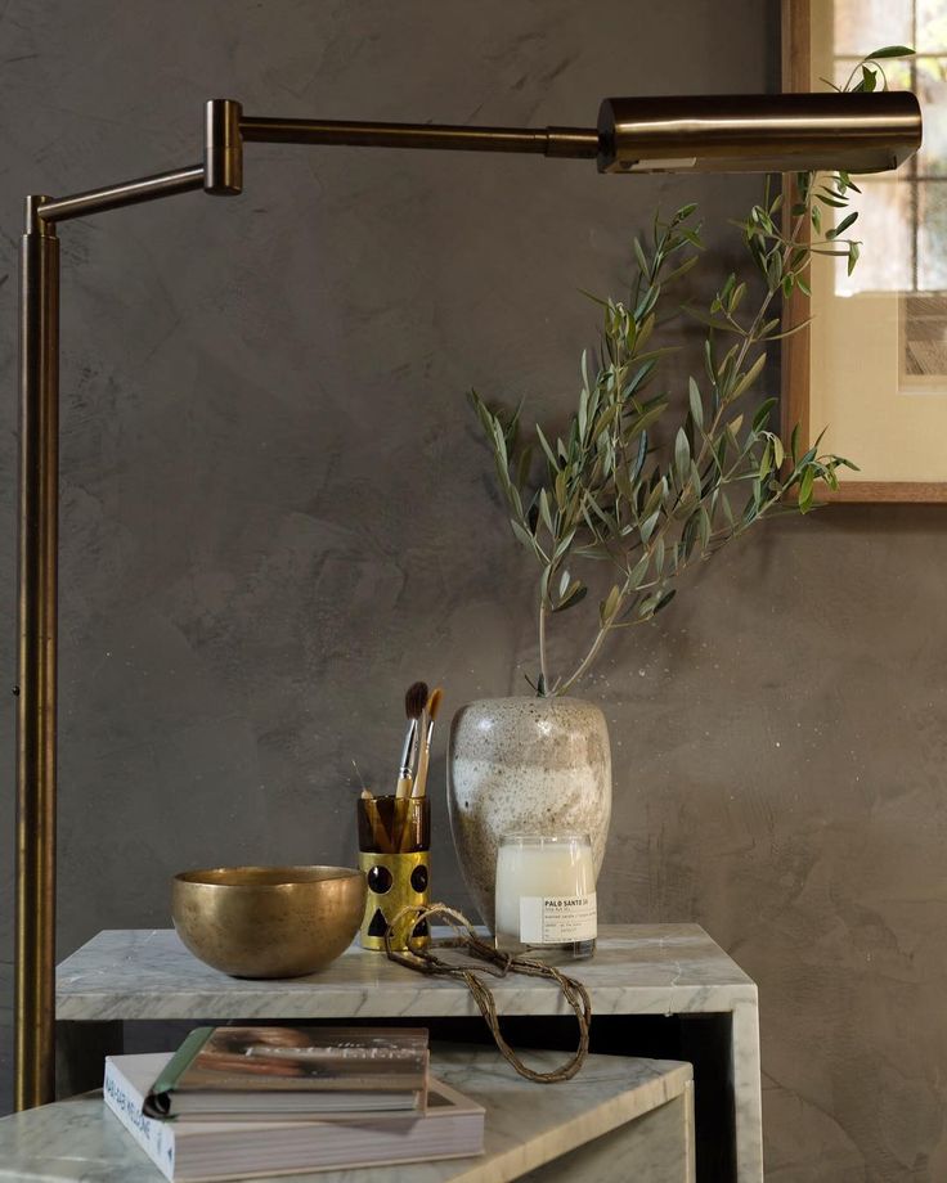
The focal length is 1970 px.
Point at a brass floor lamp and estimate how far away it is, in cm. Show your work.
Location: (223, 170)
Endpoints: (22, 671), (902, 93)
Size in pixels = √((902 - 22)² + (671 - 93)²) = 1053 px
Physical size ≈ 71.6 cm
Depth = focal length · physical size / size in pixels = 1970 · 71.6 / 1053 = 134.0 cm
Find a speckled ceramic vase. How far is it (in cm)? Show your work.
Location: (525, 781)
Endpoints: (461, 868), (582, 704)
Size in pixels = √((582 - 461)² + (868 - 704)²) = 204 px
Physical size ≈ 17.2 cm
Depth = focal length · physical size / size in pixels = 1970 · 17.2 / 204 = 166.1 cm
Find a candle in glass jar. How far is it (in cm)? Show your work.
Location: (546, 894)
Endpoints: (539, 835), (553, 952)
Size in pixels = √((553 - 539)² + (952 - 835)²) = 118 px
Physical size ≈ 9.4 cm
Depth = focal length · physical size / size in pixels = 1970 · 9.4 / 118 = 156.9 cm
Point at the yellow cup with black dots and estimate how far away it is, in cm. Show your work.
Location: (394, 867)
Endpoints: (393, 948), (396, 797)
Size in pixels = √((396 - 393)² + (948 - 797)²) = 151 px
Physical size ≈ 12.6 cm
Depth = focal length · physical size / size in pixels = 1970 · 12.6 / 151 = 164.4 cm
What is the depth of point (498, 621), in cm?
182.3
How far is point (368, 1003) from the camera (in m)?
1.512
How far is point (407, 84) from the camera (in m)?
1.862
